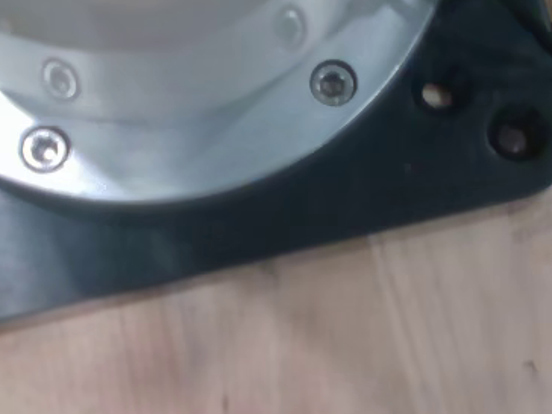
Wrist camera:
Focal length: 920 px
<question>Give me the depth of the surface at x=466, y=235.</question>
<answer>Around 179 millimeters.</answer>
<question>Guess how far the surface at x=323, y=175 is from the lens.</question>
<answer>Around 177 millimeters.</answer>
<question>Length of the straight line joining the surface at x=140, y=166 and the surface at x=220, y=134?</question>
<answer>Around 15 millimeters.</answer>
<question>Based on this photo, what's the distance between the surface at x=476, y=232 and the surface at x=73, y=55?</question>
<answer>Around 82 millimeters.</answer>
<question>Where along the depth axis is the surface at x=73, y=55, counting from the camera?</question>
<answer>Around 152 millimeters.</answer>
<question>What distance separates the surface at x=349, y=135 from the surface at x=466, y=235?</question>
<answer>Around 30 millimeters.</answer>
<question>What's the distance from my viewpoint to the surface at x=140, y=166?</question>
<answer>Around 167 millimeters.</answer>
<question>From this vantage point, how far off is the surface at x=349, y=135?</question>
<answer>Around 177 millimeters.</answer>
